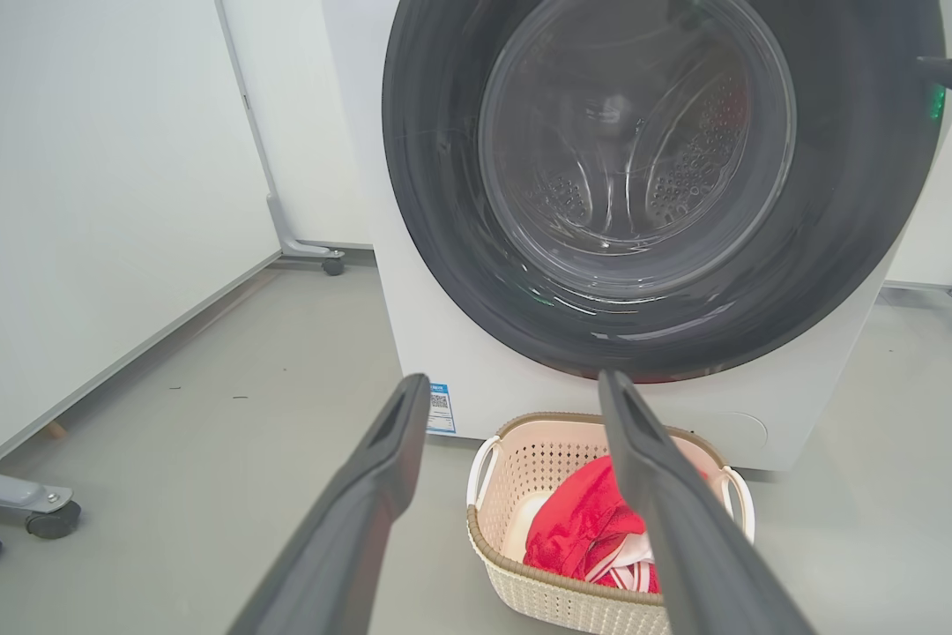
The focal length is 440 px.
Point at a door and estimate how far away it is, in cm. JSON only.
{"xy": [850, 220], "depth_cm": 36.1}
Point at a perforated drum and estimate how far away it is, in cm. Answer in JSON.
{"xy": [683, 177], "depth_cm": 45.6}
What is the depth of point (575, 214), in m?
0.518
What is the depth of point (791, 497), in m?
0.592
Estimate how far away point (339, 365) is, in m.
0.882
